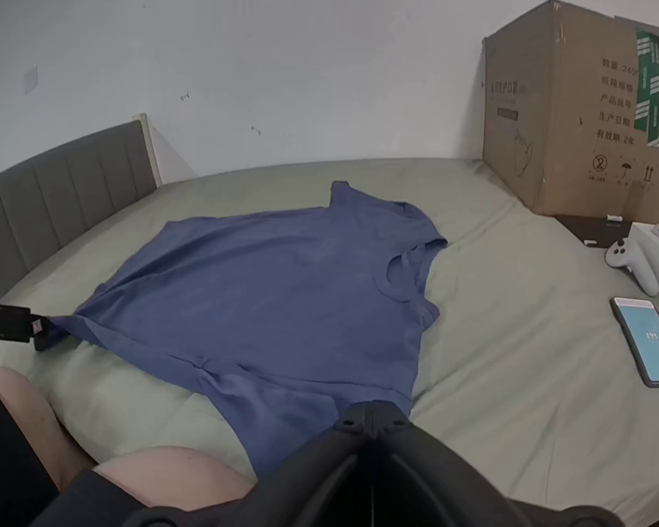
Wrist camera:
From this vantage point, how far off is the cardboard box at pixel column 597, row 113? Roughly is fine.
44 cm

Is the point at column 275, row 322 further away from the camera than the point at column 475, row 423?
yes

Report the depth value at the point at column 245, row 466. Roughly is fine.
22 cm

